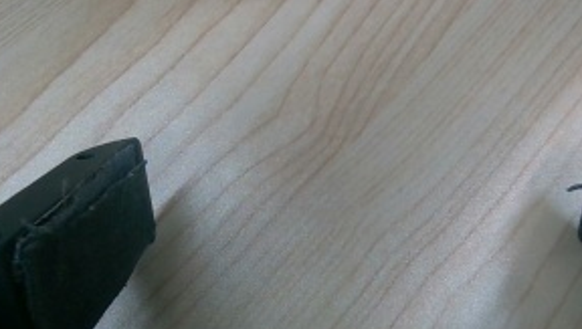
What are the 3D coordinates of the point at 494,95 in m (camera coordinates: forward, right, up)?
(0.110, 0.053, 0.018)

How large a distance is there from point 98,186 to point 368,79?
0.071 m

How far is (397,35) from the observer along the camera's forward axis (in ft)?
0.394

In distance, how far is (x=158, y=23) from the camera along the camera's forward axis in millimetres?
128

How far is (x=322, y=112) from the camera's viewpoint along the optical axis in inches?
4.45

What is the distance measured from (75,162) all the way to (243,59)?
5.6 cm

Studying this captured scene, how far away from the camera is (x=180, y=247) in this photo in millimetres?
103

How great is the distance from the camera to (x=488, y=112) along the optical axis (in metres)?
0.109

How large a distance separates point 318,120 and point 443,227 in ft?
0.133

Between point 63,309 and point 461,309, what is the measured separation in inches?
2.95

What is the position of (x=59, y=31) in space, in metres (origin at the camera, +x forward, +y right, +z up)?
(0.130, -0.065, 0.038)

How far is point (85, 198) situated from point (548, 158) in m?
0.101

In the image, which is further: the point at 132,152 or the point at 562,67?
the point at 562,67

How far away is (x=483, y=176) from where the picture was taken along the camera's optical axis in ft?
0.337

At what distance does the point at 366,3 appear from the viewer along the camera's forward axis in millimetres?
125

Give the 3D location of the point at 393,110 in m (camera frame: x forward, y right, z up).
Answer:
(0.111, 0.027, 0.014)

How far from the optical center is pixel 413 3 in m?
0.124

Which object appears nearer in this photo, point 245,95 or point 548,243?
point 548,243

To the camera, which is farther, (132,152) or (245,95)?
(245,95)

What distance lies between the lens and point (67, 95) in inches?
4.79
